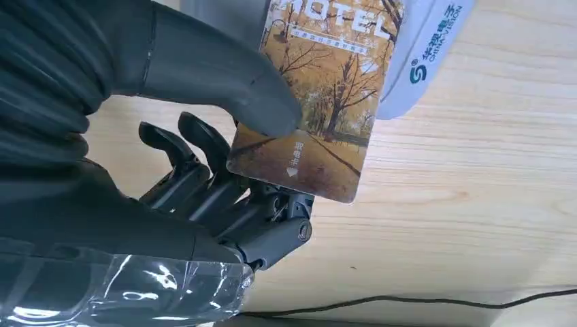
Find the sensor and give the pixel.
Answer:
(422, 48)

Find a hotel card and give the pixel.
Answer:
(318, 102)

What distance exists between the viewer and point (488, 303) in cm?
34.7

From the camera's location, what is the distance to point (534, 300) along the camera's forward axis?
1.077 ft
